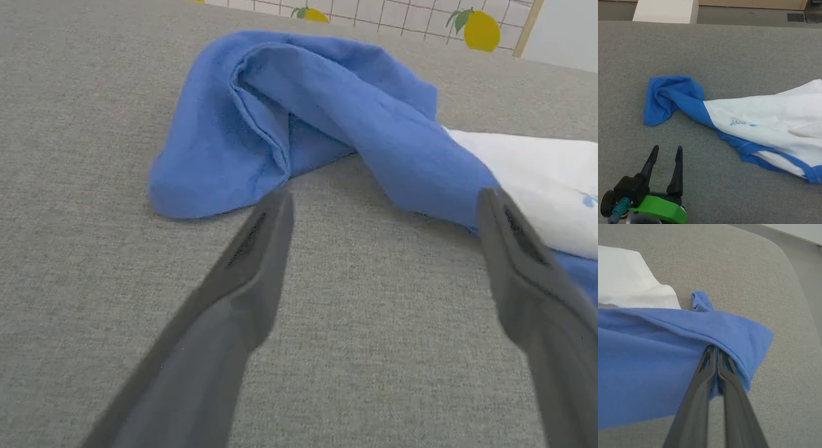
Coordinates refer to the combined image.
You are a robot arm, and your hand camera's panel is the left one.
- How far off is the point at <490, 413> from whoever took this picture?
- 17.9 cm
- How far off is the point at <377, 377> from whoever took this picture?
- 18.6 cm
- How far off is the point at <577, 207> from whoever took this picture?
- 20.0 cm
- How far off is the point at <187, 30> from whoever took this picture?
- 36.6 cm
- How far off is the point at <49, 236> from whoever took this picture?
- 21.7 cm
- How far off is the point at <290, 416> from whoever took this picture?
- 17.6 cm
